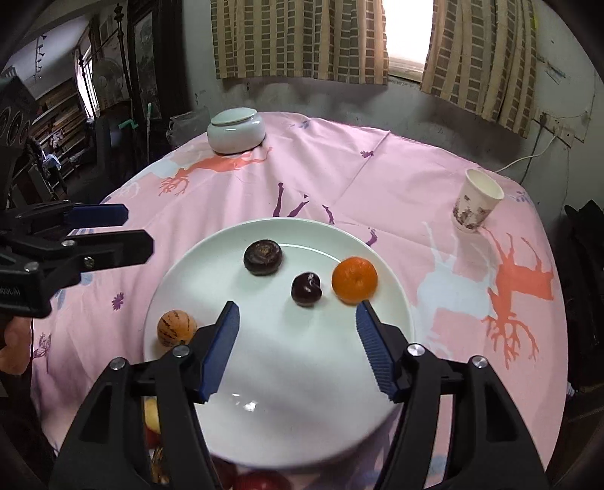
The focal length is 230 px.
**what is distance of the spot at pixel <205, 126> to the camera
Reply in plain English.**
100.0 centimetres or so.

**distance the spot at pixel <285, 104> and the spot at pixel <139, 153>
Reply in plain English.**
Straight line: 128.6 centimetres.

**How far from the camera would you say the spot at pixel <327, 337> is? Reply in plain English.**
The depth is 20.8 centimetres.

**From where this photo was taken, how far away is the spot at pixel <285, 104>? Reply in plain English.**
Somewhere near 106.3 centimetres.

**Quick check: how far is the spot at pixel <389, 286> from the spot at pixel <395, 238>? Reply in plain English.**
Somewhere around 10.4 centimetres.

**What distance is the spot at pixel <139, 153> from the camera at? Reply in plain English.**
Close to 145.1 centimetres.

